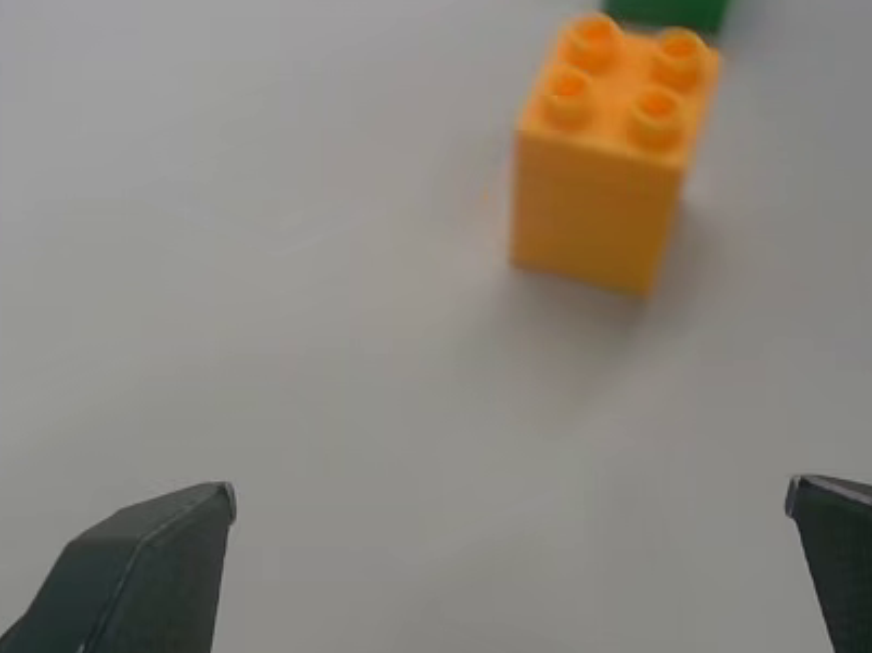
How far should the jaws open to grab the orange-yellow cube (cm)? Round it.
3
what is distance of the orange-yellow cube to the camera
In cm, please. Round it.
16
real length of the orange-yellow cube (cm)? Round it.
5
